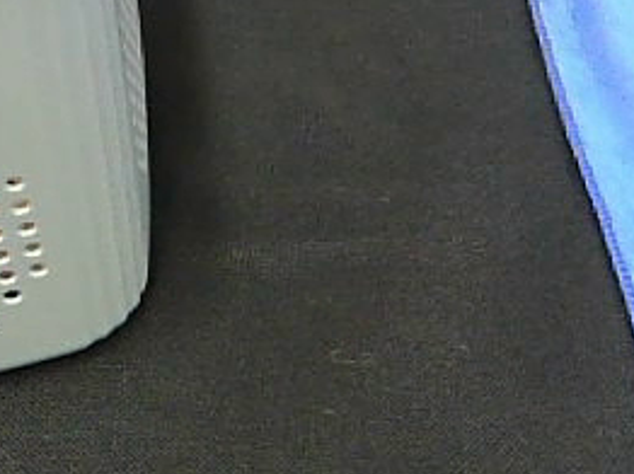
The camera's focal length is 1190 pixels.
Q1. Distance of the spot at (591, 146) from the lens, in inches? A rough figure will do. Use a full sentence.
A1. Measured from the camera, the spot at (591, 146) is 21 inches away.

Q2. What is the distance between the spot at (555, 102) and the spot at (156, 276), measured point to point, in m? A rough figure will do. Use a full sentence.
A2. The 3D distance between the spot at (555, 102) and the spot at (156, 276) comes to 0.20 meters.

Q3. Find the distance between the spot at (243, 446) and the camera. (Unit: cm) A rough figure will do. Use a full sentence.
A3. From the lens, the spot at (243, 446) is about 42 centimeters away.

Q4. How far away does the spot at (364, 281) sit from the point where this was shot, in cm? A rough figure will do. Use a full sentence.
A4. From where the picture was taken, the spot at (364, 281) is about 47 centimeters away.

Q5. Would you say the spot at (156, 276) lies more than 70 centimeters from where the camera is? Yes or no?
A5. No.

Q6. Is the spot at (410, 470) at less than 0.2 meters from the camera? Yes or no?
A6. No.

